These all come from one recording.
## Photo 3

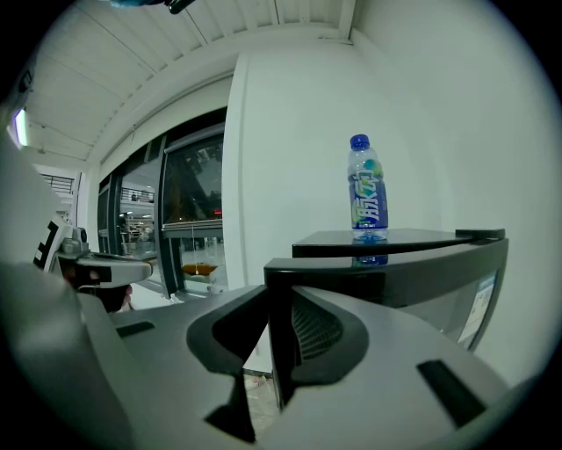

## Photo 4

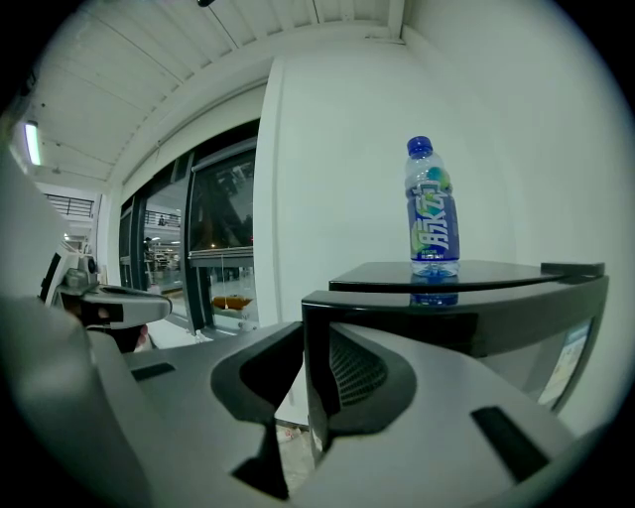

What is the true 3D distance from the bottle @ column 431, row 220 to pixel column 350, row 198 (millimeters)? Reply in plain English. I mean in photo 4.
It's about 382 millimeters.
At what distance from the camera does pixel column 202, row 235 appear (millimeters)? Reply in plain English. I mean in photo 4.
I'd say 1036 millimeters.
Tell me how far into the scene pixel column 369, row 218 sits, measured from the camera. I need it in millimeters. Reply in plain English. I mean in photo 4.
Approximately 501 millimeters.
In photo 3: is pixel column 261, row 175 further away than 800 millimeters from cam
No.
